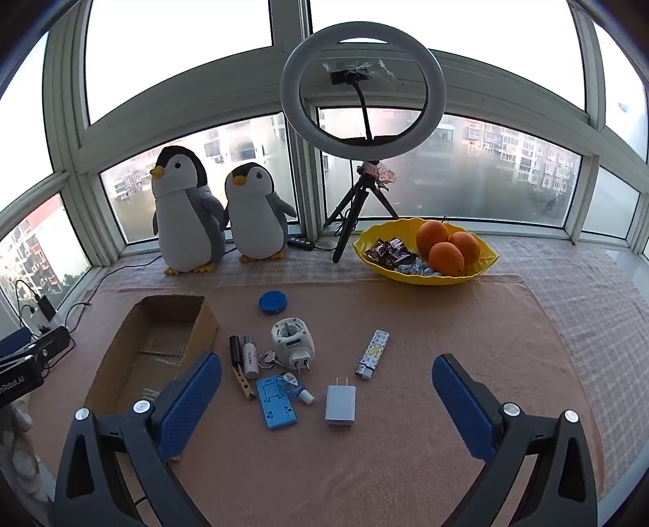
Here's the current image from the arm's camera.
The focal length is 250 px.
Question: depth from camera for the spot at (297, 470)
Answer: 226 millimeters

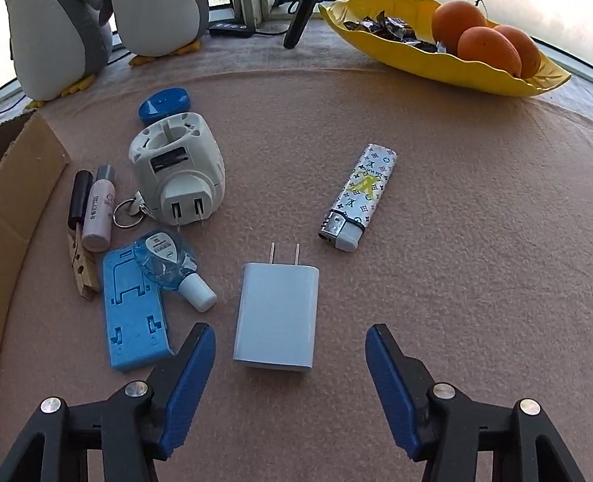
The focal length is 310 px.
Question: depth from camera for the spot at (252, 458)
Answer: 116 millimeters

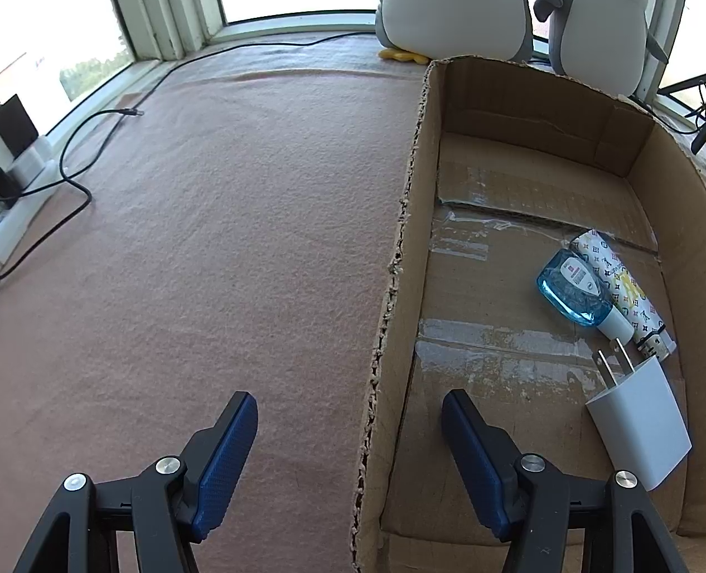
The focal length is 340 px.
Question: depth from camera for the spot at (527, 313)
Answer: 142 millimeters

